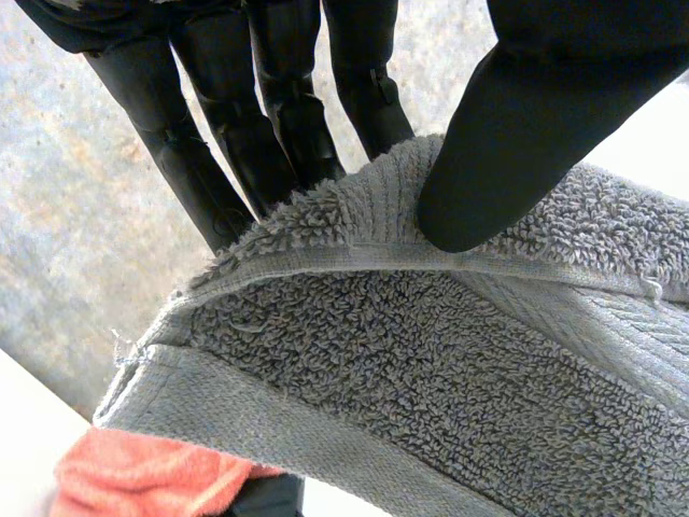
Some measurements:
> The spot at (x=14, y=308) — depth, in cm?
approx. 65.1 centimetres
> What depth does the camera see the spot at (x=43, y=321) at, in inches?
approx. 26.1 inches
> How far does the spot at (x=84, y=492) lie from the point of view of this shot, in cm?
approx. 39.9 centimetres
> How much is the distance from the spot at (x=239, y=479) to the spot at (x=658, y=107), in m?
approx. 0.730 metres
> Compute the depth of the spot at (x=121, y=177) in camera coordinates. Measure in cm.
approx. 62.3 centimetres
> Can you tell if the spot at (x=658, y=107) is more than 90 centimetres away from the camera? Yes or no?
no
